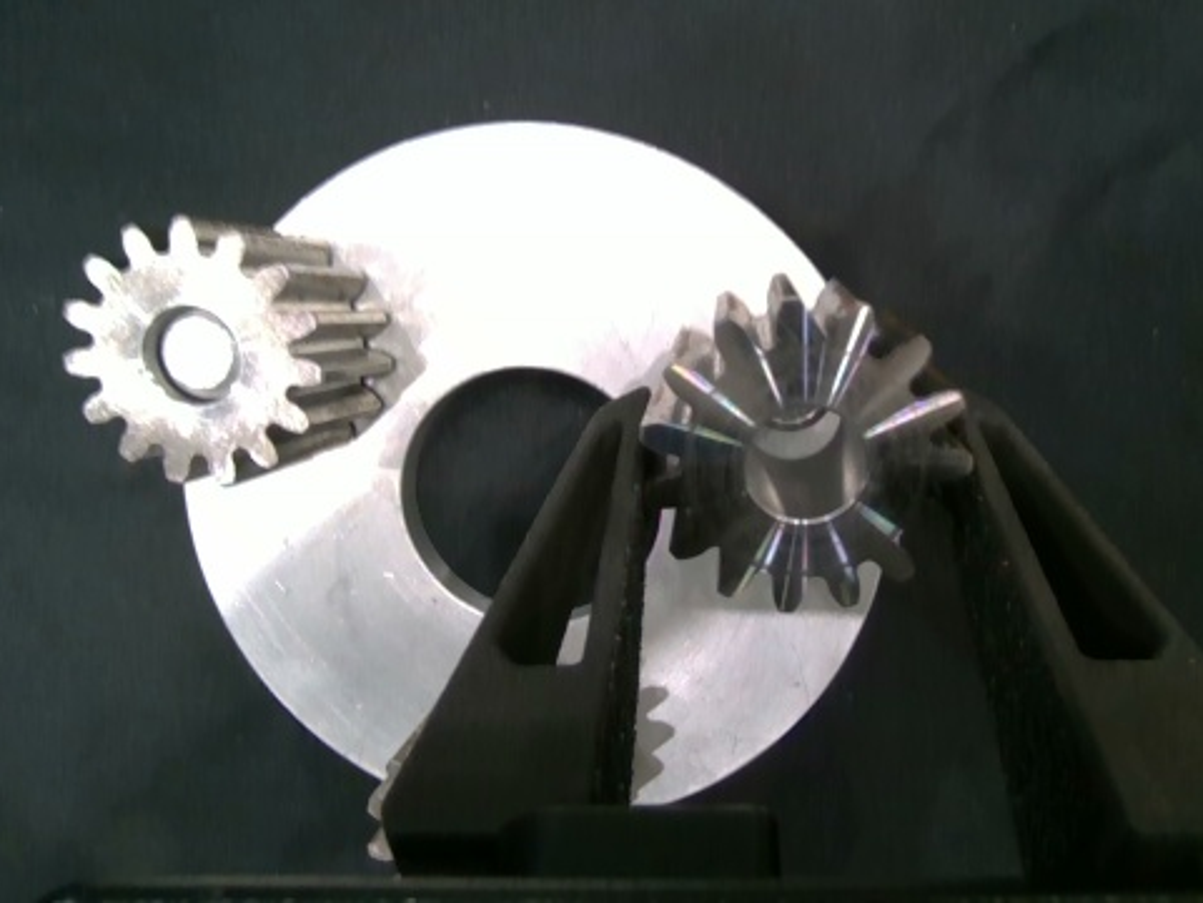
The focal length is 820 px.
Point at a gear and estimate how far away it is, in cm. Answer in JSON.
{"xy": [229, 359], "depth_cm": 12.8}
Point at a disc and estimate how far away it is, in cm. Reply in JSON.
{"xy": [550, 247], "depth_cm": 14.8}
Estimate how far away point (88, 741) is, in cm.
17.8
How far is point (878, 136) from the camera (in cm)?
14.9
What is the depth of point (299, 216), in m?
0.15
